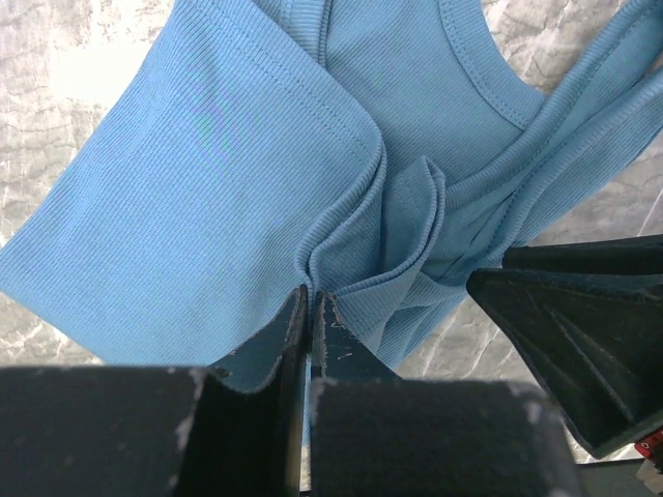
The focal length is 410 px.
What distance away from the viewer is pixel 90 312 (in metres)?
0.183

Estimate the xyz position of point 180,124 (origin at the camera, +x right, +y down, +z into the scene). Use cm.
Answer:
(-5.9, -5.0, 16.1)

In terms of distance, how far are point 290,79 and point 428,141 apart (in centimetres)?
7.5

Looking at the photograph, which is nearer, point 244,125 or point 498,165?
point 244,125

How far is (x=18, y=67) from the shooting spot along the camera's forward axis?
0.572ft

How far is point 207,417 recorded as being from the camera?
0.038m

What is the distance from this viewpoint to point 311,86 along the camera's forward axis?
164mm

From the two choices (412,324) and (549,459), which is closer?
(549,459)

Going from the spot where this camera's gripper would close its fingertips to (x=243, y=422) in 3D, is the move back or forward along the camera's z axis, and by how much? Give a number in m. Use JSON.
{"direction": "back", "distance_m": 0.102}

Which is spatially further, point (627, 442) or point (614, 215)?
point (614, 215)

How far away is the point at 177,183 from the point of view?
6.51 inches

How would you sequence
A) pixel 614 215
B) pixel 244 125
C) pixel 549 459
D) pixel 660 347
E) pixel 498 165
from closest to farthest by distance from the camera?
pixel 549 459
pixel 660 347
pixel 244 125
pixel 498 165
pixel 614 215

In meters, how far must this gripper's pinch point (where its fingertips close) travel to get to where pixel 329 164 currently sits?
0.060

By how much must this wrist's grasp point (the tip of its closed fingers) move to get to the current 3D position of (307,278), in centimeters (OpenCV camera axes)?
(-0.3, -0.8, 0.4)

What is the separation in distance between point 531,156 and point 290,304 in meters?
0.148

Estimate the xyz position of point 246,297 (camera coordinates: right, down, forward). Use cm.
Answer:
(-3.7, 2.1, 18.1)

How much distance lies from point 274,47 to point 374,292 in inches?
4.07

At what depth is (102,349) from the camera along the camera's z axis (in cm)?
19.2

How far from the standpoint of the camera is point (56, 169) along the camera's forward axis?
0.188m

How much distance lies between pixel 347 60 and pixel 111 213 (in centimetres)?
12.4

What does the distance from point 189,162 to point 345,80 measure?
0.270 ft

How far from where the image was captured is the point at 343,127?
172mm

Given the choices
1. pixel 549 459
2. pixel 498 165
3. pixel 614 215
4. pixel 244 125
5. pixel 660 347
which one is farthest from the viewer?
pixel 614 215

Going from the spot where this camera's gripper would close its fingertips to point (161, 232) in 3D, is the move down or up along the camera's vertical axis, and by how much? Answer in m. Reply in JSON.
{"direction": "up", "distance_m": 0.026}

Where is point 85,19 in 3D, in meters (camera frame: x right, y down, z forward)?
(-0.105, -0.099, 0.171)

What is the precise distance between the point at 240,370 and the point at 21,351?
0.203 metres

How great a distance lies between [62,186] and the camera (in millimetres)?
174
